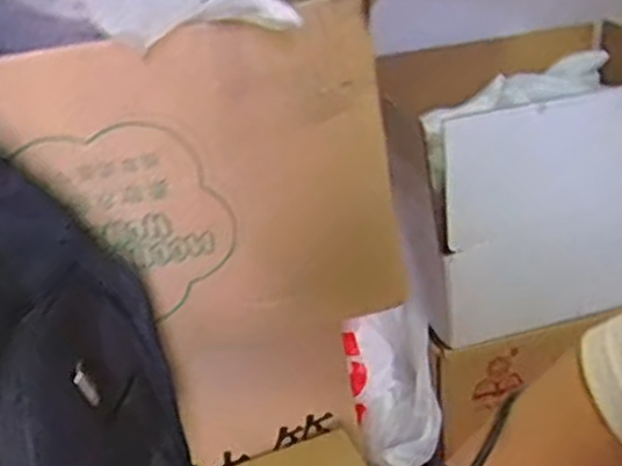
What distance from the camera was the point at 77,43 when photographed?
62.4 cm

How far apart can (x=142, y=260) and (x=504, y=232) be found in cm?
38.6

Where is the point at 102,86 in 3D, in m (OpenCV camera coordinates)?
(-0.144, -0.102, 0.630)

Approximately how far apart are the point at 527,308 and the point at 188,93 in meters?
0.471

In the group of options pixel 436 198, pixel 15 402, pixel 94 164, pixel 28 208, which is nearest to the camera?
pixel 15 402

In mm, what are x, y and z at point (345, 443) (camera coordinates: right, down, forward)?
(37, 214, 856)

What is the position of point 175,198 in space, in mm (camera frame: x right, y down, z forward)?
(-102, -25, 680)

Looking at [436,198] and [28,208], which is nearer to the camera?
[28,208]

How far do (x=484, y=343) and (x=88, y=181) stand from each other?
0.483 meters

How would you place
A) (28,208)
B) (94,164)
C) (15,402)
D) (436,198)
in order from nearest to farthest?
(15,402), (28,208), (94,164), (436,198)

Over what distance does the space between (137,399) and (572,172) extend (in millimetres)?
529

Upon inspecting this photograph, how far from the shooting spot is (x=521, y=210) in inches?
34.90

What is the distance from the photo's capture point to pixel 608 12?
1357 mm

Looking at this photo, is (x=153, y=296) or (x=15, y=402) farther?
(x=153, y=296)

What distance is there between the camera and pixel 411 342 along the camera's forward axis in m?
0.985

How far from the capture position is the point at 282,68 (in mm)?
633

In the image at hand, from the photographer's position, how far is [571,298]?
934 millimetres

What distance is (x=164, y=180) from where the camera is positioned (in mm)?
670

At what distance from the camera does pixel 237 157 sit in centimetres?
67.3

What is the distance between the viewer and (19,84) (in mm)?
617

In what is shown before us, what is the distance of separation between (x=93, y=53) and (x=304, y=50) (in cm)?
14.6

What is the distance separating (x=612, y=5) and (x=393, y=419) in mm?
787
